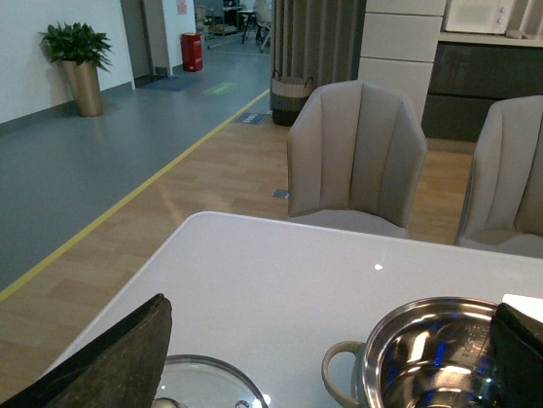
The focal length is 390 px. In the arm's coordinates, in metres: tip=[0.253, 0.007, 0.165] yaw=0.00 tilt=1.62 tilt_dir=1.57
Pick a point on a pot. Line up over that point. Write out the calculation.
Pot: pixel (425, 311)
Where the gripper would land: below the image
Offset right in the image ≈ 0.140 m
Offset up in the image ≈ 0.252 m
Image right, in the arm's axes = (cos(yaw), sin(yaw)) = (cos(0.00), sin(0.00)) = (1.000, 0.000)
Image up, in the arm's axes = (-sin(yaw), cos(yaw)) = (0.000, 1.000)
Move = offset right · image right + offset up · image up = 0.140 · (1.000, 0.000) + 0.252 · (0.000, 1.000) = (0.140, 0.252) m
New position = tip + move = (0.253, 0.007) + (0.140, 0.252) = (0.393, 0.259) m
Length of the move = √(0.140² + 0.252²) = 0.288 m
Lined up before moving (within 0.02 m)? 0.288 ≥ 0.02, so no
